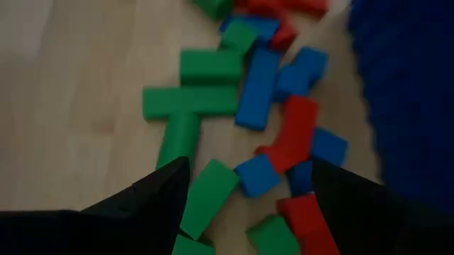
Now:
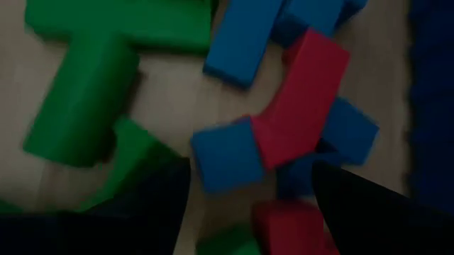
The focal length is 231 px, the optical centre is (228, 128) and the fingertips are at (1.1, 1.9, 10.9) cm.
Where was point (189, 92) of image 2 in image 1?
[228, 137]
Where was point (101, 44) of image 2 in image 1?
[185, 118]
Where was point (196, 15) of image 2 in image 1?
[227, 94]
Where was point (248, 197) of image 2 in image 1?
[274, 198]
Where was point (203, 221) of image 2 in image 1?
[248, 216]
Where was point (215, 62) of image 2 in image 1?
[242, 118]
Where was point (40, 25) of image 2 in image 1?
[150, 113]
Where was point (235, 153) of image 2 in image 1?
[261, 169]
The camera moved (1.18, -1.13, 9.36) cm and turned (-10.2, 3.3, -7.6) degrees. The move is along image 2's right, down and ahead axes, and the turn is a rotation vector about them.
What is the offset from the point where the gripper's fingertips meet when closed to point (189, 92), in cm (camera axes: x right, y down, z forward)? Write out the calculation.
Same point in image 1: (228, 137)
Lens distortion: small
Corrected for the turn = (228, 137) rotated by (10.2, -3.3, 7.6) degrees = (216, 95)
Shift in x = 216 - 189 = 27 px
Pixels from centre = 216 - 228 = -12 px
Depth = (focal length * move right - pixels from centre * move ahead) / shift = (231 * 1.18 - (-12) * 9.36) / 27 = (272.58 - (-112.32)) / 27 = 384.9 / 27 = 14.3 cm
Right of the camera = (x - centre x) * depth / focal length = (189 - 228) * 14.3 / 231 = -2.4 cm
Down from the camera = (y - centre y) * depth / focal length = (92 - 128) * 14.3 / 231 = -2.2 cm
Offset = (right, down, depth) - fingertips = (-2.4, -2.2, 14.3) - (1.1, 1.9, 10.9) = (-3.5, -4.1, 3.4) cm
Is that point where the fingertips would close? no
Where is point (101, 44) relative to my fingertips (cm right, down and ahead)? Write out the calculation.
Same point in image 1: (185, 118)
Lens distortion: small
Corrected for the turn = (185, 118) rotated by (10.2, -3.3, 7.6) degrees = (174, 69)
Shift in x = 174 - 101 = 73 px
Pixels from centre = 174 - 228 = -54 px
Depth = (focal length * move right - pixels from centre * move ahead) / shift = (231 * 1.18 - (-54) * 9.36) / 73 = (272.58 - (-505.44)) / 73 = 778.02 / 73 = 10.7 cm
Right of the camera = (x - centre x) * depth / focal length = (101 - 228) * 10.7 / 231 = -5.9 cm
Down from the camera = (y - centre y) * depth / focal length = (44 - 128) * 10.7 / 231 = -3.9 cm
Offset = (right, down, depth) - fingertips = (-5.9, -3.9, 10.7) - (1.1, 1.9, 10.9) = (-7.0, -5.8, -0.2) cm
Is that point where the fingertips would close? no
